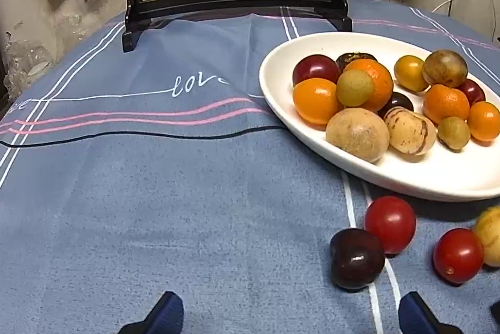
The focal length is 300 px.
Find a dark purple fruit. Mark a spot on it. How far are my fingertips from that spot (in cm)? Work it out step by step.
Where the fingertips would meet: at (289, 290), depth: about 13.1 cm
Dark purple fruit: at (355, 251), depth: about 14.2 cm
Ahead = object depth - fingertip depth = 14.2 - 13.1 = 1.1 cm
Right of the fingertips: about 3.2 cm
Down from the fingertips: about -1.6 cm
Total distance = sqrt(ahead^2 + right^2 + down^2) = sqrt(1.1^2 + 3.2^2 + (-1.6)^2) = 3.7 cm
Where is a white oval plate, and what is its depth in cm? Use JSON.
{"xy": [479, 172], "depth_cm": 21.4}
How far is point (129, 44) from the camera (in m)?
0.338
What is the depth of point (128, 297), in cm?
13.8
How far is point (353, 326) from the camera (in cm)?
13.9
